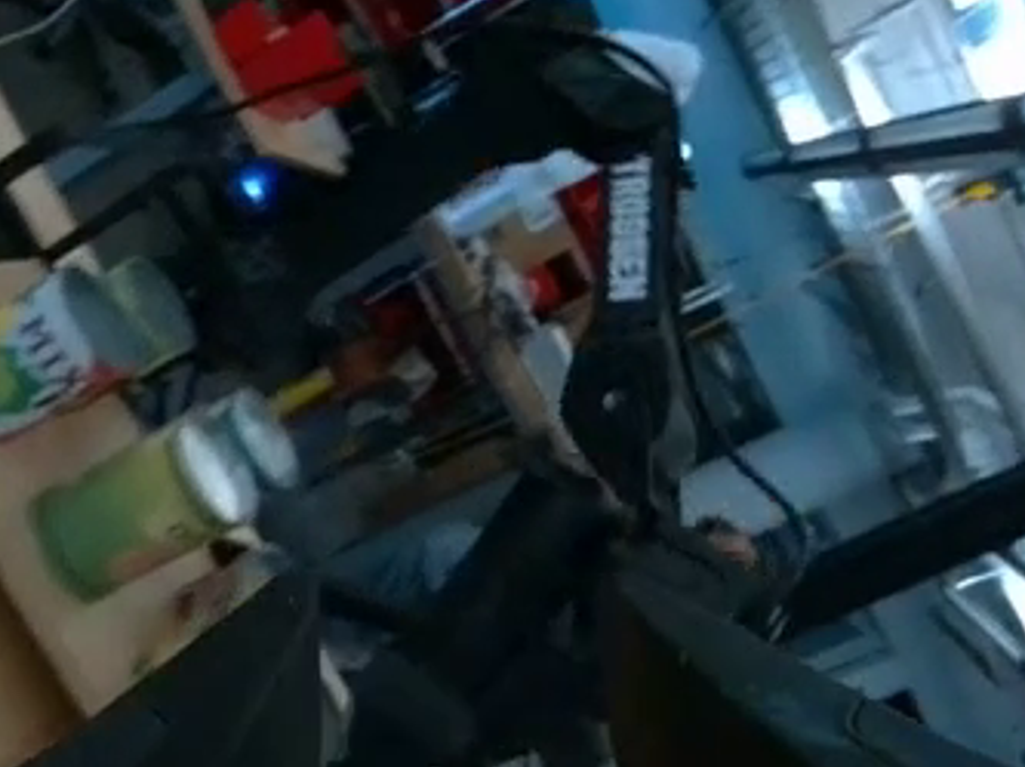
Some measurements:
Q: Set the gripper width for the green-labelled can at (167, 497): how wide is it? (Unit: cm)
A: roughly 6.2 cm
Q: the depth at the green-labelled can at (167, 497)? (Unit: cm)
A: roughly 51.5 cm
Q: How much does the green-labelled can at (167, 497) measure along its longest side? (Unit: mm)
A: roughly 117 mm
